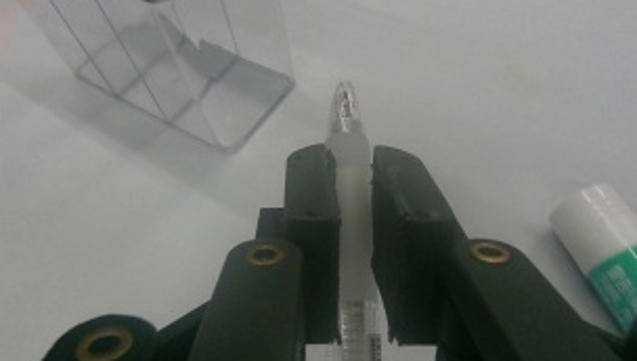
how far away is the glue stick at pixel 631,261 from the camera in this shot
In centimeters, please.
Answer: approximately 15 cm
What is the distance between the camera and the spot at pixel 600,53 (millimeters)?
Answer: approximately 238 mm
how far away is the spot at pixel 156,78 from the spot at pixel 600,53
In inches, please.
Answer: approximately 9 in
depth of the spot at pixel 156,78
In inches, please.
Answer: approximately 8 in
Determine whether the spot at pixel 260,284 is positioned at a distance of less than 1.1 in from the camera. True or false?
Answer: false
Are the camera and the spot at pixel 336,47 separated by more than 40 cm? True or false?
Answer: false
